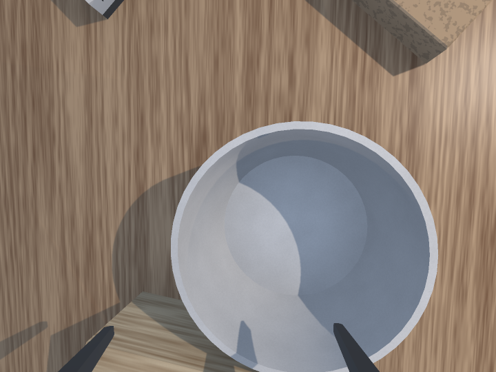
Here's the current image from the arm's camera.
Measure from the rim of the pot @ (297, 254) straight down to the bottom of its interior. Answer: 6.0 centimetres.
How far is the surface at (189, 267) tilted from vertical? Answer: 1°.
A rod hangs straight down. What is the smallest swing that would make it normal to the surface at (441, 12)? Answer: 0°.
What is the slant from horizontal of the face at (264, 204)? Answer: 0°.
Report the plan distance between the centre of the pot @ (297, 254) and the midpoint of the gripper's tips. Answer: 3.7 centimetres.
